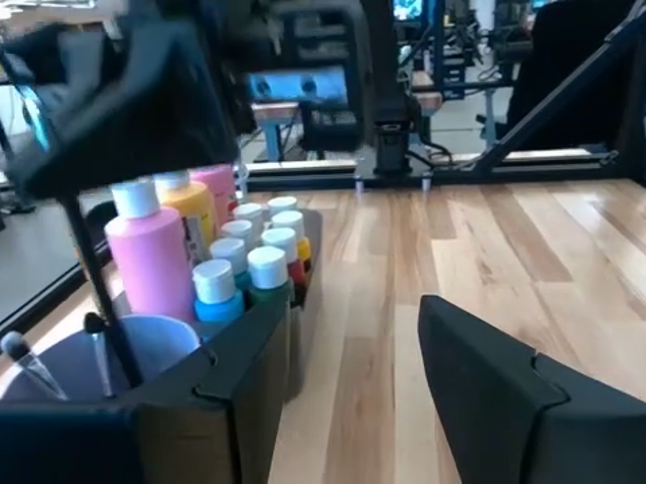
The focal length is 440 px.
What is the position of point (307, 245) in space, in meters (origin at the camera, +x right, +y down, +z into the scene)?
(-0.014, 0.003, 0.383)

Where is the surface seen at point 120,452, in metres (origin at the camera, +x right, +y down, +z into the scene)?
(-0.016, 0.017, 0.034)

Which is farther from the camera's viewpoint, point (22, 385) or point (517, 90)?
point (517, 90)

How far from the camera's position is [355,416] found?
0.304 metres

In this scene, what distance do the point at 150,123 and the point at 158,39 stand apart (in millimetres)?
31

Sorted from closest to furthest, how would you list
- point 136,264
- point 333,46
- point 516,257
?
point 333,46, point 136,264, point 516,257

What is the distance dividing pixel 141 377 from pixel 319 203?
51.2 centimetres

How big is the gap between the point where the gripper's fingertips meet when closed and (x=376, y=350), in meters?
0.270

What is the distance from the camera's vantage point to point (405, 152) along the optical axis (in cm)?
72.6

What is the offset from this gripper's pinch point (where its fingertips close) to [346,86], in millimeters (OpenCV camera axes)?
(0, -78, 54)

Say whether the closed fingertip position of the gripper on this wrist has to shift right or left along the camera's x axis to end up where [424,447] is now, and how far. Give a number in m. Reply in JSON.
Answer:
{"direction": "right", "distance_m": 0.056}

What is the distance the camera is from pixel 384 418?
300 mm

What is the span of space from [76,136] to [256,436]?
0.126 m

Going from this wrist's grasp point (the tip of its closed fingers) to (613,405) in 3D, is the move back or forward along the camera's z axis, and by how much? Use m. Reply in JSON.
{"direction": "back", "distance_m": 0.053}

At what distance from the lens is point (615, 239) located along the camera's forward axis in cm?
50.3

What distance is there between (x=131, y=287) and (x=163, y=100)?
0.568 ft

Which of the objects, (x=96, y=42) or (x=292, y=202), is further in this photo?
(x=292, y=202)

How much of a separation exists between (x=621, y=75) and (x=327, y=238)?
1.653 feet

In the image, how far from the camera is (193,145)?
183mm

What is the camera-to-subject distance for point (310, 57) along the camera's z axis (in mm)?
163

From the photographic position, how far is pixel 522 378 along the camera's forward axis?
64 mm

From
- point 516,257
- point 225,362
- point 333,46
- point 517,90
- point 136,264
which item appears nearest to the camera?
point 225,362

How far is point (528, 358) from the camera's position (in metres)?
0.071

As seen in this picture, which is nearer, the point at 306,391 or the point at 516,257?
the point at 306,391

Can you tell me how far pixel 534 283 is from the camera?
439 millimetres

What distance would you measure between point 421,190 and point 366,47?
56.9 centimetres

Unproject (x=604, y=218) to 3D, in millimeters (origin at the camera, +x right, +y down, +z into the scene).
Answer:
(361, -30, 558)
